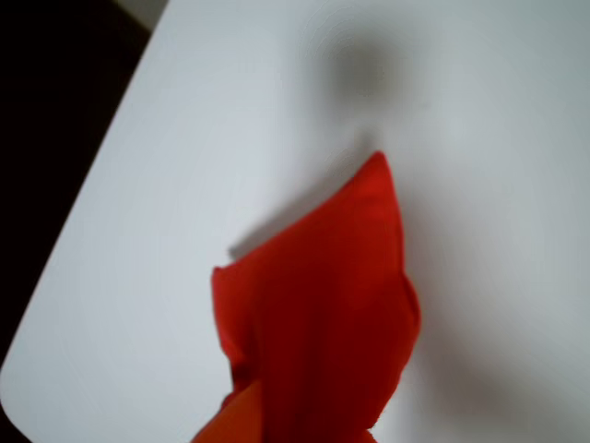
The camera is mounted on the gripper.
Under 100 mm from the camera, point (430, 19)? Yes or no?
no

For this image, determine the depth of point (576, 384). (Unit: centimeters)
18.0 cm from the camera.

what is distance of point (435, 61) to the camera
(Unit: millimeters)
That's 182 mm.

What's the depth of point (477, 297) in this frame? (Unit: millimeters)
The camera is 185 mm from point (477, 297).

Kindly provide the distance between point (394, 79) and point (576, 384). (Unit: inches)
Close to 8.0 in.

